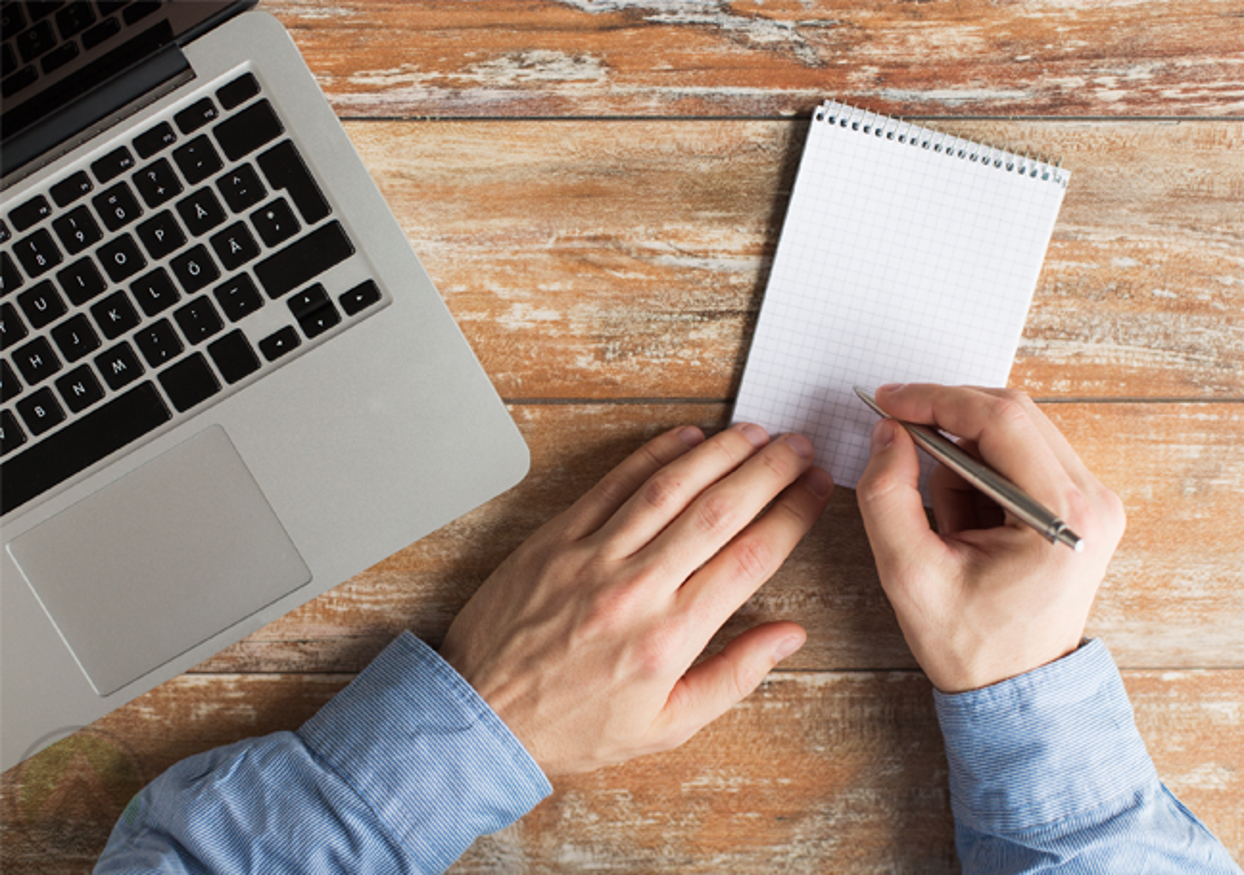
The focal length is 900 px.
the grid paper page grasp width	120 mm
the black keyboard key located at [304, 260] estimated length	39 mm
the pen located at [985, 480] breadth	9 mm
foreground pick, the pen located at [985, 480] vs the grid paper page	the pen
